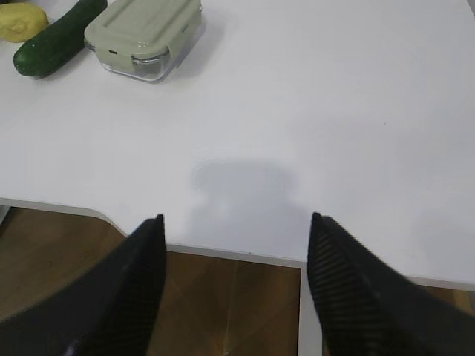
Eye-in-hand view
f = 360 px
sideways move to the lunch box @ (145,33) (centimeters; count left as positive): 9
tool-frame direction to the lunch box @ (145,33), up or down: up
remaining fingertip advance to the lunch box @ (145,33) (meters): 0.33
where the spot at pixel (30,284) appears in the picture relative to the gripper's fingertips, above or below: below
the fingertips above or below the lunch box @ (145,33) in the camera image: below
